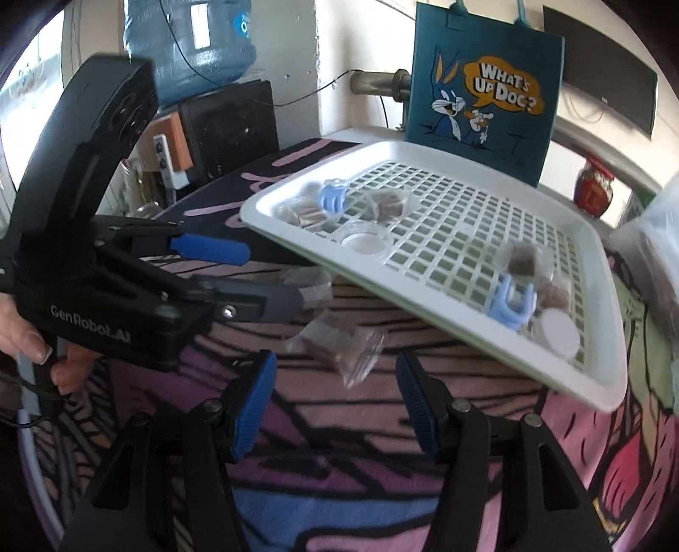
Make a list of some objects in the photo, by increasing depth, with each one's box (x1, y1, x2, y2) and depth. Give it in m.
1. blue plastic clip: [488, 274, 536, 332], 0.128 m
2. clear plastic bag: [289, 310, 387, 388], 0.134 m
3. clear plastic bag: [494, 240, 555, 285], 0.153 m
4. white plastic basket tray: [241, 141, 627, 411], 0.173 m
5. clear plastic bag: [274, 197, 328, 230], 0.190 m
6. clear plastic bag: [364, 188, 421, 223], 0.203 m
7. blue plastic clip: [319, 179, 348, 215], 0.205 m
8. white power strip: [153, 134, 189, 206], 0.363 m

